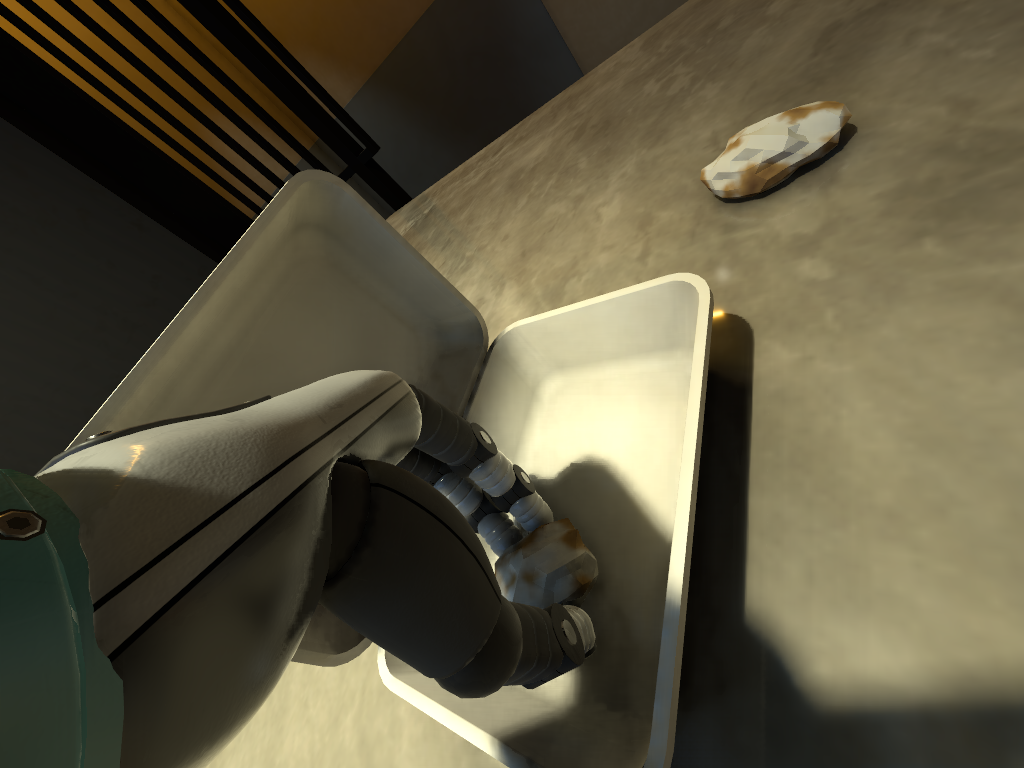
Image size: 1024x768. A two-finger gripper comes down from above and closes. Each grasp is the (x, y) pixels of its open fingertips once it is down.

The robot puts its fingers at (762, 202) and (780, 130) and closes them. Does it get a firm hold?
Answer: Yes

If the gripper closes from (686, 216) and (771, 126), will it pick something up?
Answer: Yes

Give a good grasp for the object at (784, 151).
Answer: [[689, 205], [875, 102]]

